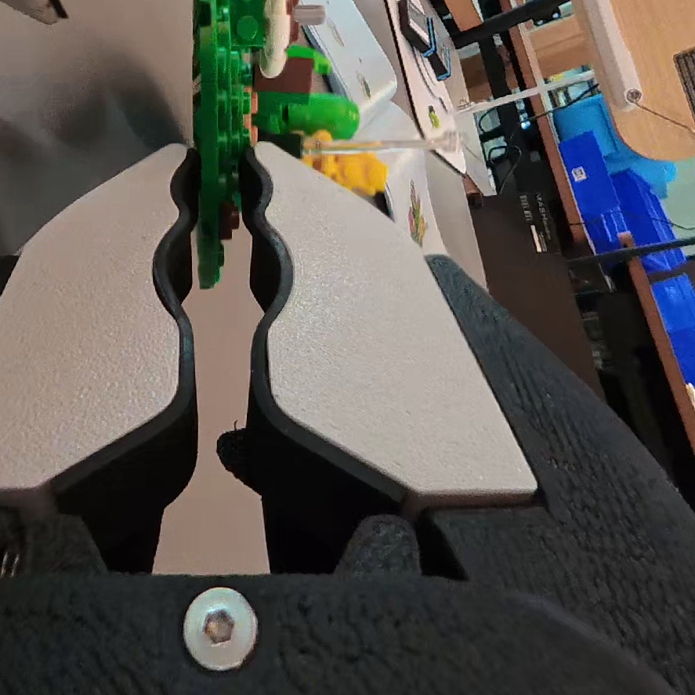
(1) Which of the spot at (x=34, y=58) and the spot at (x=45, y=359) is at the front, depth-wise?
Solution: spot at (x=45, y=359)
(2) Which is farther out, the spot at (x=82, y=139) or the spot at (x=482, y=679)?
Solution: spot at (x=82, y=139)
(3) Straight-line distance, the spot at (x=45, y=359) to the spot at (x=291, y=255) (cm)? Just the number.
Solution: 3.8
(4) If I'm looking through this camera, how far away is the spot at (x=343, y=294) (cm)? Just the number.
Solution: 9.0
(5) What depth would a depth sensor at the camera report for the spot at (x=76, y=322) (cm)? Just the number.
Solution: 7.9
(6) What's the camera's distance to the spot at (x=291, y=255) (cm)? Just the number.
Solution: 9.4
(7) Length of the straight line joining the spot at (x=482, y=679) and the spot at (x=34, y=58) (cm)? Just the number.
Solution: 16.5
